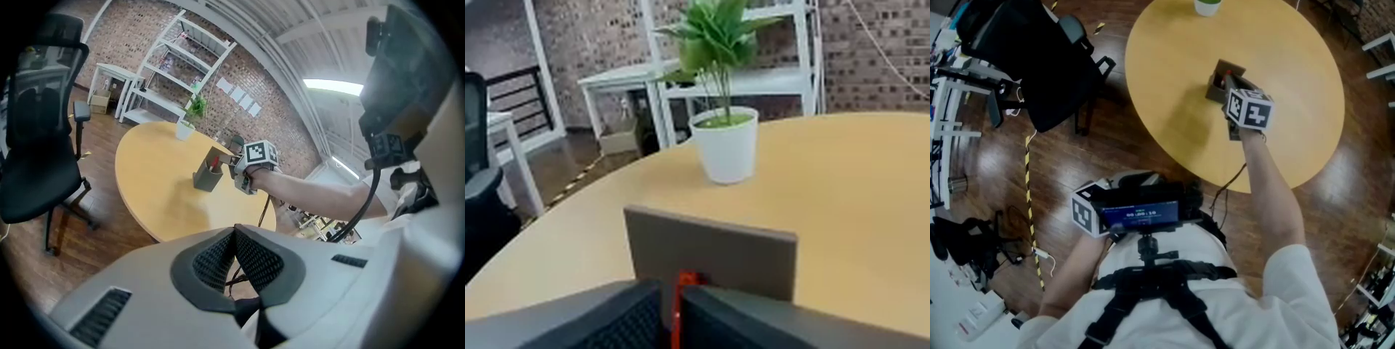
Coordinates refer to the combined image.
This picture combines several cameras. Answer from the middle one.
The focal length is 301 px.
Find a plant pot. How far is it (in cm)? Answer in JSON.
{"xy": [724, 143], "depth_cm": 43.1}
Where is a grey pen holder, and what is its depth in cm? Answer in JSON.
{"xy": [712, 251], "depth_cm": 11.4}
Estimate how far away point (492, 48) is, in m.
4.013
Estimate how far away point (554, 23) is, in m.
3.210
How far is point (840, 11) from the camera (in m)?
1.660
